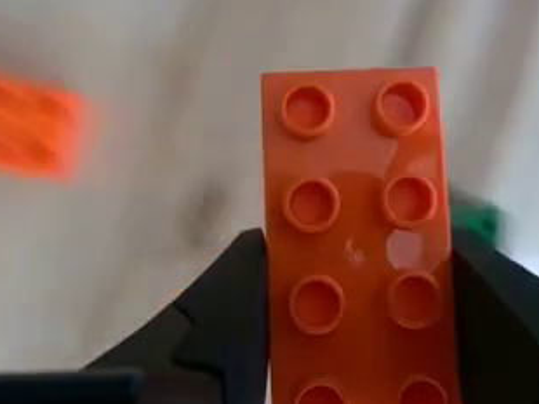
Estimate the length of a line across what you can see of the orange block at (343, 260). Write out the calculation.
Real size: about 3.0 cm
Edge pixels: (268, 263), (451, 256)
Size in pixels = sqrt((451 - 268)^2 + (263 - 256)^2) = 183 px
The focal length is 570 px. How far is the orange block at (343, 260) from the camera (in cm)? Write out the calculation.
Depth = focal length * real size / size in pixels = 570 * 3.0 / 183 = 9.3 cm
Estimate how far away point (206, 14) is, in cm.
22.8
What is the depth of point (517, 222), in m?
0.32
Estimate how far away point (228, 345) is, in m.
0.07
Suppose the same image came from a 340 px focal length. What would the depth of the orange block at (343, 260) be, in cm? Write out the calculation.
Depth = focal length * real size / size in pixels = 340 * 3.0 / 183 = 5.6 cm
